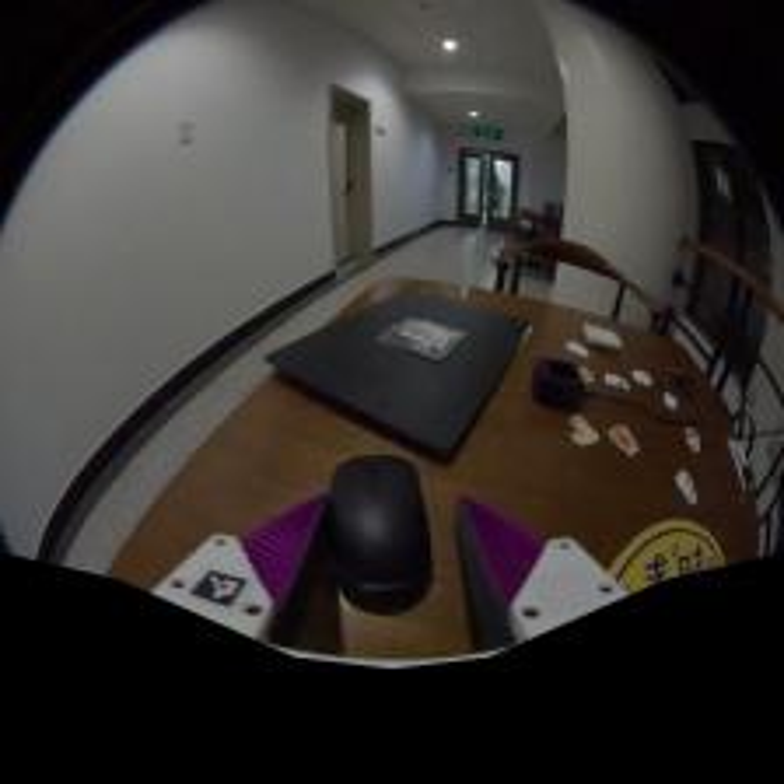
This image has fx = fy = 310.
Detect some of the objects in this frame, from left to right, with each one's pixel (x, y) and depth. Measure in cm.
black laptop: [421, 369], 31.6 cm
clear plastic packet: [425, 337], 37.2 cm
wooden chair: [558, 250], 100.3 cm
small paper sticker: [582, 435], 25.3 cm
small paper sticker: [621, 435], 25.0 cm

